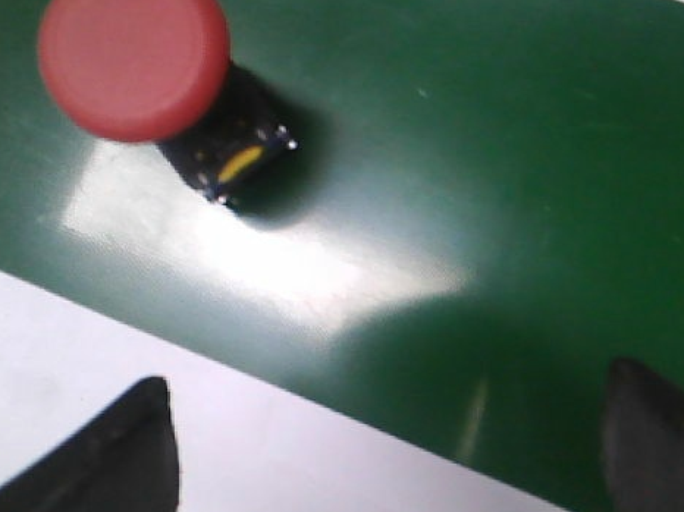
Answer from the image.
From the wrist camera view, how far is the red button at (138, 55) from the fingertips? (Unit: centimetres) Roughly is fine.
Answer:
Roughly 8 cm.
